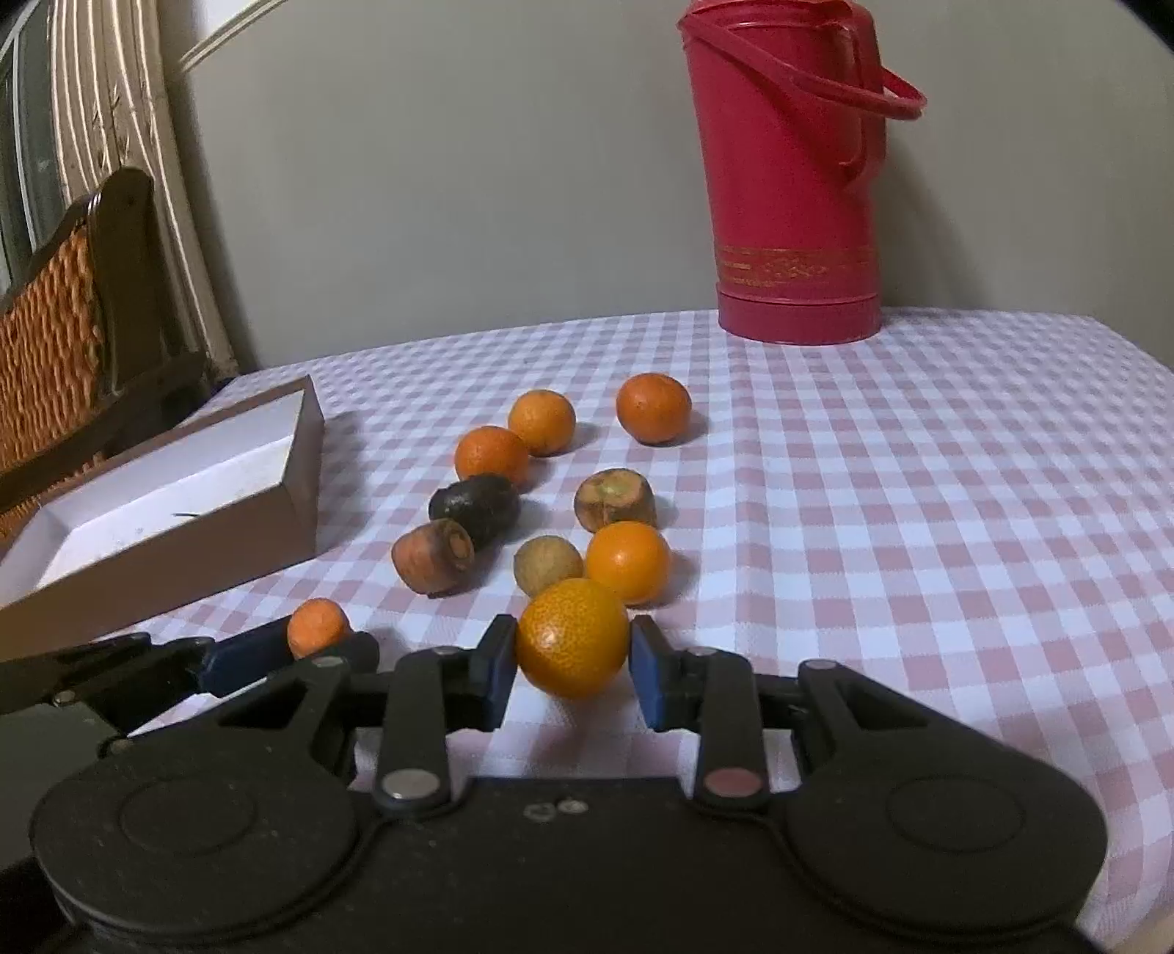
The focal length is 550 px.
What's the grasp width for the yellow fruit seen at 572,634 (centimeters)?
2.8 cm
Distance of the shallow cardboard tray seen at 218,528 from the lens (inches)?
9.3 in
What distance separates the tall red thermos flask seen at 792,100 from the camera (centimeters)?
29.6 cm
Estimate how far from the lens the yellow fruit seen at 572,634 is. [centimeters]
13.0 cm
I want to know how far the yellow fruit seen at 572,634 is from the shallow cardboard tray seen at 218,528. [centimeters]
20.9 cm
